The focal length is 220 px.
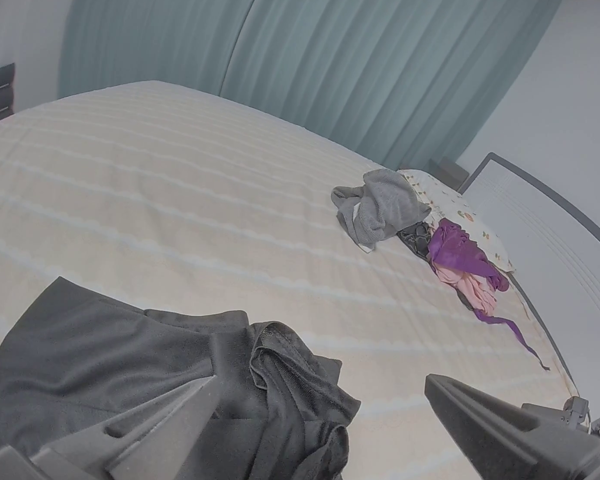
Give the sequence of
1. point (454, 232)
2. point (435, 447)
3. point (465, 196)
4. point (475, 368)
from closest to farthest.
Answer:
point (435, 447) < point (475, 368) < point (454, 232) < point (465, 196)

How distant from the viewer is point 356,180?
29.73 inches

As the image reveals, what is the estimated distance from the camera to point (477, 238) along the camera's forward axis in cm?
70.6

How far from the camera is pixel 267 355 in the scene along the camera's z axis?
179 mm

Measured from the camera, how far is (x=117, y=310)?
0.494 ft

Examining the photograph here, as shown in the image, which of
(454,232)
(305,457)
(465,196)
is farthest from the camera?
(465,196)

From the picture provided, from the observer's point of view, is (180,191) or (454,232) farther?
(454,232)

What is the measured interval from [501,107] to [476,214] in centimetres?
90.0

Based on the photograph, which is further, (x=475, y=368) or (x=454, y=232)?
(x=454, y=232)

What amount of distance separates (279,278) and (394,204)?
1.016 ft

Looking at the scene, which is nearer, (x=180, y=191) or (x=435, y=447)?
(x=435, y=447)

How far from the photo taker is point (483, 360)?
0.990 ft

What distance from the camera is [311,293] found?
0.939 feet

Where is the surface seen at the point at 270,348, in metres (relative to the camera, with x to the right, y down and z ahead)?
(-0.027, 0.091, 0.178)

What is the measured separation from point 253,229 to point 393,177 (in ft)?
1.10

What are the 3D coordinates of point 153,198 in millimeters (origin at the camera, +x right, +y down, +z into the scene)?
(-218, -67, 309)

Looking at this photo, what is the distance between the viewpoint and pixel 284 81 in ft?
4.20

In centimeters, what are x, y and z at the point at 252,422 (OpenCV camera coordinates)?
(-4.0, 13.9, 13.9)

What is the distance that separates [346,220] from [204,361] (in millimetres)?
346

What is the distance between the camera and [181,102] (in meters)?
0.77

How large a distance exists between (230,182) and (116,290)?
28.4 cm

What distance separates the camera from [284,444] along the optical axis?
0.419 feet

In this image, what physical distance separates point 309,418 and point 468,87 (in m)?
1.92
